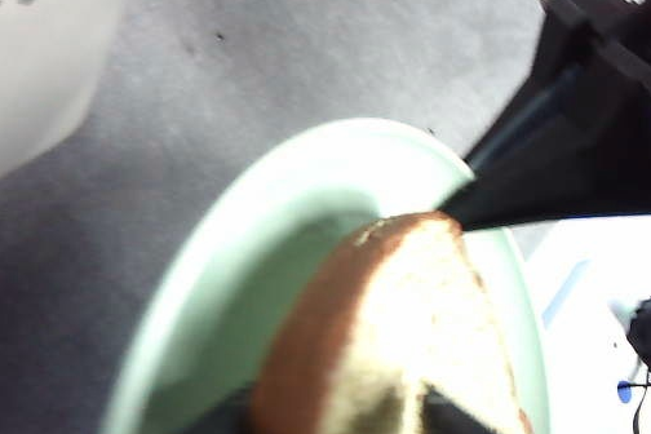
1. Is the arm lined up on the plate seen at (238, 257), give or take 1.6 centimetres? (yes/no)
no
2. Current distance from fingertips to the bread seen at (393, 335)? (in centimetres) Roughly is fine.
2
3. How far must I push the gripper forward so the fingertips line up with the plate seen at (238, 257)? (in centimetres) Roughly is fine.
2
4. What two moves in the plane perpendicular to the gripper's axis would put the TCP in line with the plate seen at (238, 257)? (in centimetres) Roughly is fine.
left: 2 and up: 3
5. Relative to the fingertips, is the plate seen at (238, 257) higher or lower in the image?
higher
